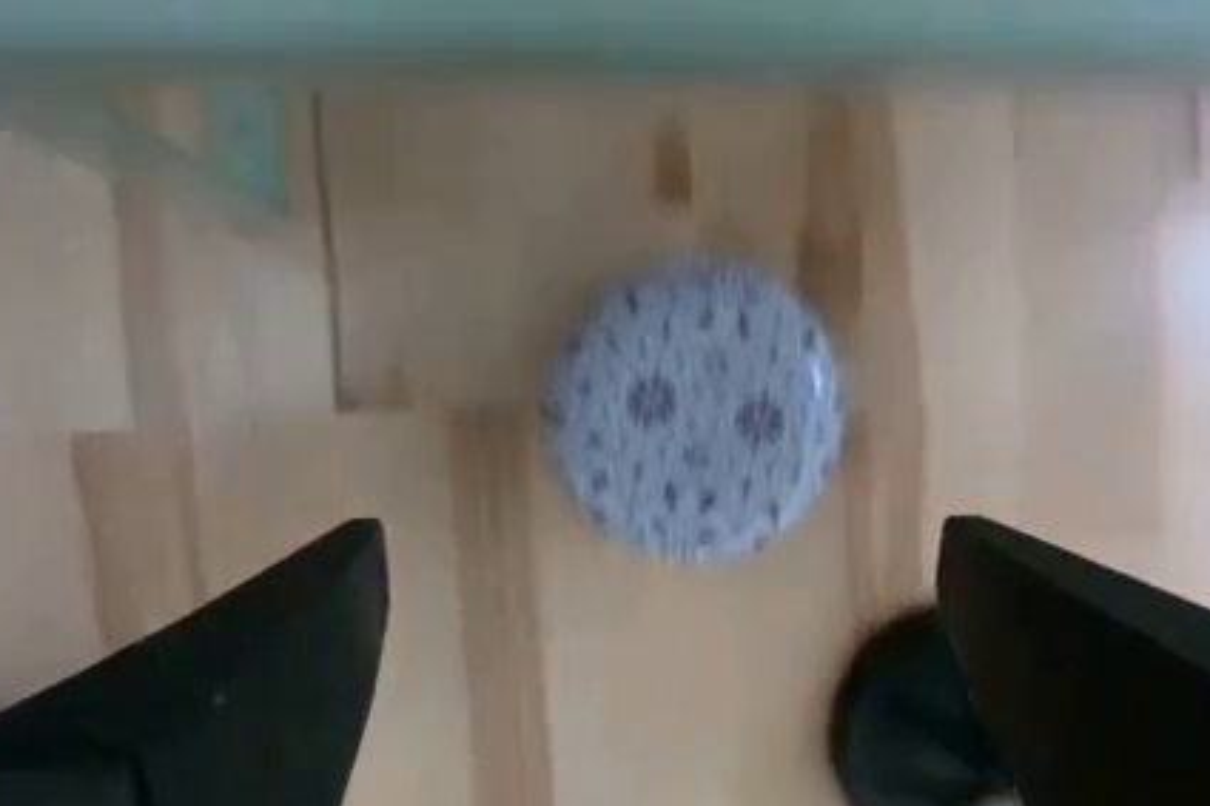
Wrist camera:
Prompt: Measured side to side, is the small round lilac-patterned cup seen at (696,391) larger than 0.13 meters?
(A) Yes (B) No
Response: B

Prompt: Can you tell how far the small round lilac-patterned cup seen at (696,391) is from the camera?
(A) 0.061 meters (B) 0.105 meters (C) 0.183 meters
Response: C

